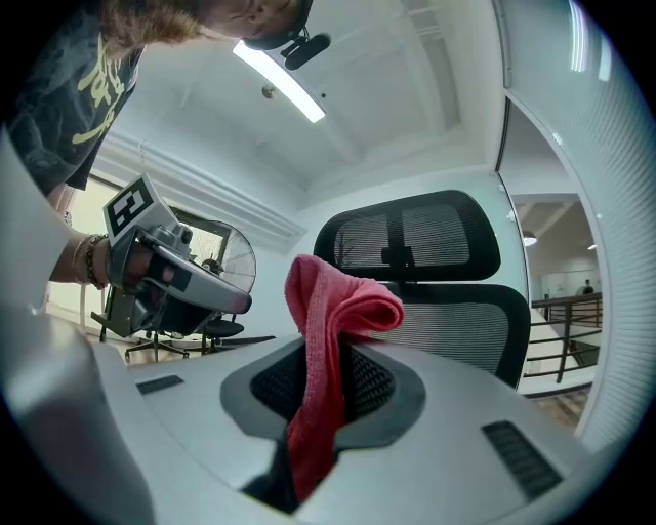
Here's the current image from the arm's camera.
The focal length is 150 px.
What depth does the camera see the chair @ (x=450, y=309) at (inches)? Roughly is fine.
10 in

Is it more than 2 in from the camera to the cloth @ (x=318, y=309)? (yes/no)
yes

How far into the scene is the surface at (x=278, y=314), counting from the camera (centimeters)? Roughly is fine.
258 cm

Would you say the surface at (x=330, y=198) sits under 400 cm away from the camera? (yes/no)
yes

